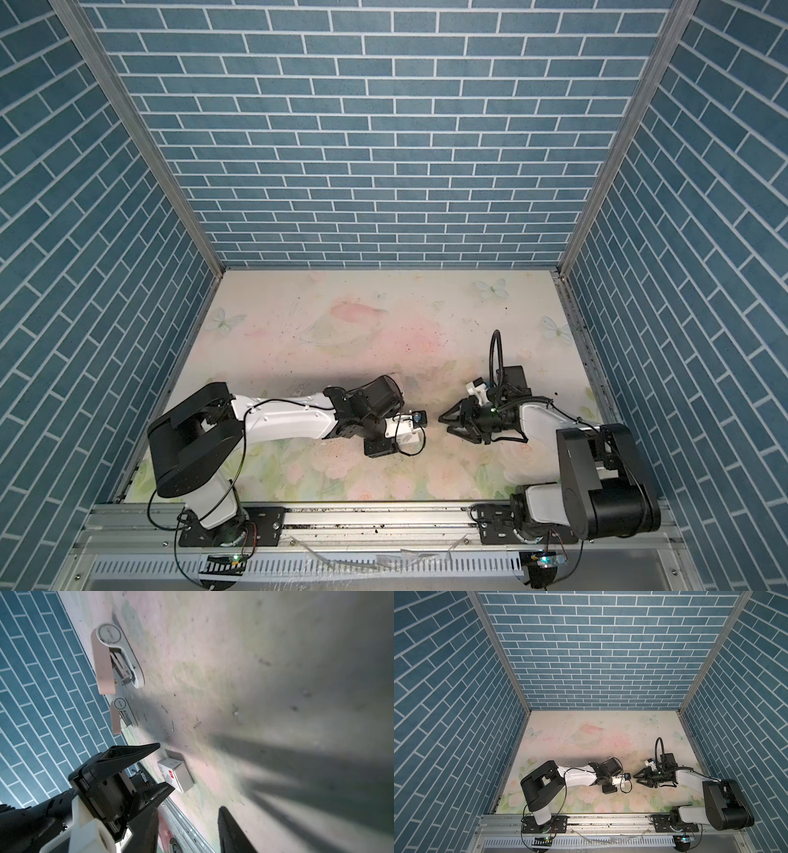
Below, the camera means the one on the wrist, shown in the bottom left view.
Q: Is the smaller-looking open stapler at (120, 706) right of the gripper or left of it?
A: left
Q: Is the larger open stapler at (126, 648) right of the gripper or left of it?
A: left
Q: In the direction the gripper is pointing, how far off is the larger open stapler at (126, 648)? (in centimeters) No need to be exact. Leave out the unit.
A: 12
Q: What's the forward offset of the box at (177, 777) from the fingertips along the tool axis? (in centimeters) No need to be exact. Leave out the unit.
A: 6
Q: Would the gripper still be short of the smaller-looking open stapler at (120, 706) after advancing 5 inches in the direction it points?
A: Yes
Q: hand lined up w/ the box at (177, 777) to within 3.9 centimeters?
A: Yes
